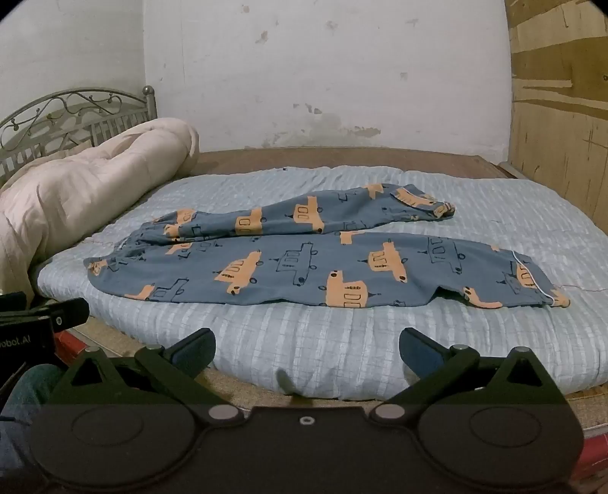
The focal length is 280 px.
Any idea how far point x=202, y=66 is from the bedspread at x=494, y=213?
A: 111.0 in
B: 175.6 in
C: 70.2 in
C: 70.2 in

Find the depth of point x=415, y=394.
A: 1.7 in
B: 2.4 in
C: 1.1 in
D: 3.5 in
B: 2.4 in

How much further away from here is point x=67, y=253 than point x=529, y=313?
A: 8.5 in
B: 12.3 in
A: 8.5 in

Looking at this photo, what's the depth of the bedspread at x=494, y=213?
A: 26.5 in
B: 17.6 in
B: 17.6 in

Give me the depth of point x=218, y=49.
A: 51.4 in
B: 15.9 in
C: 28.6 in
A: 51.4 in

